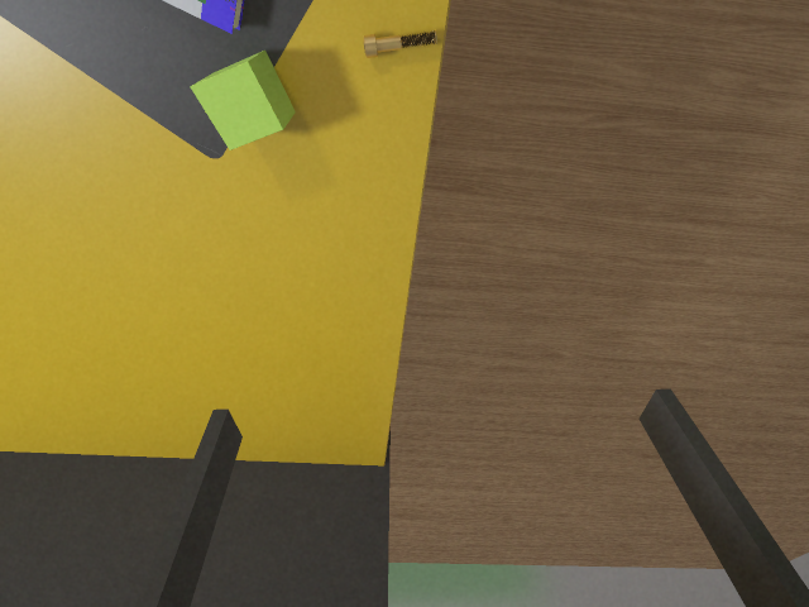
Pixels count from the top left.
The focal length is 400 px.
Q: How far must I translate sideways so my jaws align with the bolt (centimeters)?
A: 0.7 to the left
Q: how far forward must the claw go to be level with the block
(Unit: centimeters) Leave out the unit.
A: 27.2
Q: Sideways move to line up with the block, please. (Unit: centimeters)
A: 12.1 to the left
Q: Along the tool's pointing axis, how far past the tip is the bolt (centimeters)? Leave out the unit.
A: 30.6
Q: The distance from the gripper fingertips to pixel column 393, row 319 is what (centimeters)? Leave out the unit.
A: 41.2
